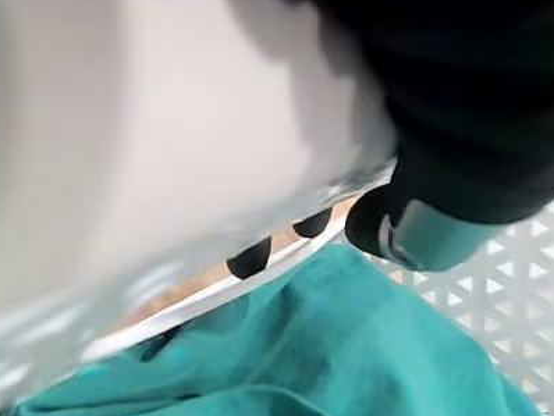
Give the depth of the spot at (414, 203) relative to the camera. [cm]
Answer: 7.9 cm
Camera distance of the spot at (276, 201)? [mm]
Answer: 69 mm
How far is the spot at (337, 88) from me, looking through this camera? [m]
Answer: 0.064 m
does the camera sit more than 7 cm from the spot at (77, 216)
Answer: no
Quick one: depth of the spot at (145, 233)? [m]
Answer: 0.053 m
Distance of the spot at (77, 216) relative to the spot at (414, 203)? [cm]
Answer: 5.6 cm
